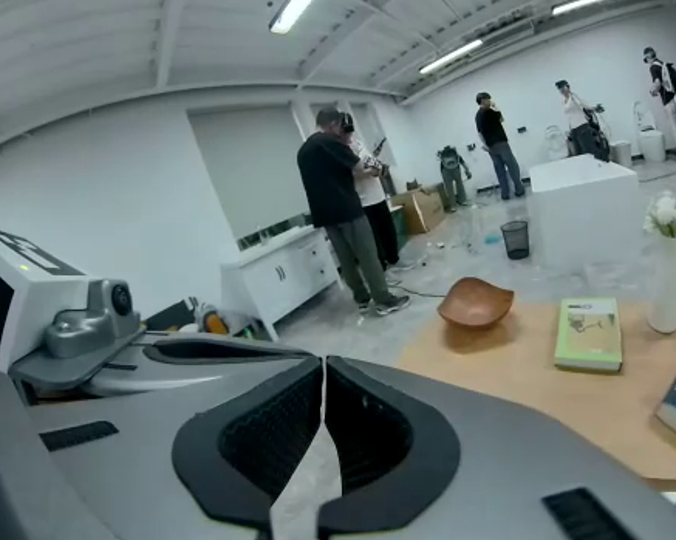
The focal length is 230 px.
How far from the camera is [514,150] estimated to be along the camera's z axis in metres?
3.65

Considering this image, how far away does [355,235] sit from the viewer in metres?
1.64

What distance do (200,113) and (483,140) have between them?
413.8 cm

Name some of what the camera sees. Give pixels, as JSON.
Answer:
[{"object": "coffee table", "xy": [545, 386]}]

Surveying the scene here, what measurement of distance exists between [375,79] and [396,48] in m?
0.79

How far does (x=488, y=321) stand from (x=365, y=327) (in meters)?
1.15

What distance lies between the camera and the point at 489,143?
3.09 meters

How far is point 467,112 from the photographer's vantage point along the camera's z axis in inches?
150.07

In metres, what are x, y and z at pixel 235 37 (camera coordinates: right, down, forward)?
(-0.981, -2.255, 1.517)

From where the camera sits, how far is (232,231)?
2378 millimetres

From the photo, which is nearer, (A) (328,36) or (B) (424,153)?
(A) (328,36)

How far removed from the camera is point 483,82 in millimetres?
3297

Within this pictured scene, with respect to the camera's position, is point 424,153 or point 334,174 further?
point 424,153

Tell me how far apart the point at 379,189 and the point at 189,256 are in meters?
1.91

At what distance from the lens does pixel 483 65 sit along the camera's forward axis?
309.9cm

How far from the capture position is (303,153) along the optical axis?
153.2cm

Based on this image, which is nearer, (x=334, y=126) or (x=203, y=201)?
(x=334, y=126)

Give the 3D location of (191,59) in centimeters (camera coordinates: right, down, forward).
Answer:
(-144.5, -206.0, 151.5)
